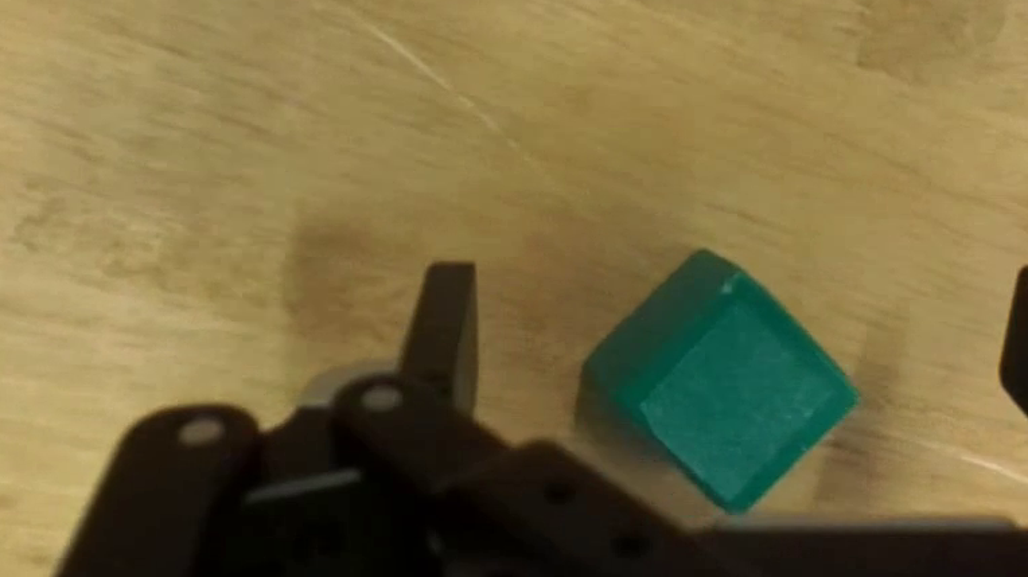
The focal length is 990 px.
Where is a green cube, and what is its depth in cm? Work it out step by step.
Position in the image: (735, 388)
Edges: (635, 308), (793, 465)
Apparent size = sqrt((793 - 635)^2 + (465 - 308)^2) = 223 px
Actual size: about 4.0 cm
Depth = focal length * actual size / apparent size = 990 * 4.0 / 223 = 17.8 cm
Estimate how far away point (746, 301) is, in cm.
16.8
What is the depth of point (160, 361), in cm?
17.7
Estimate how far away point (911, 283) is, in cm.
20.1
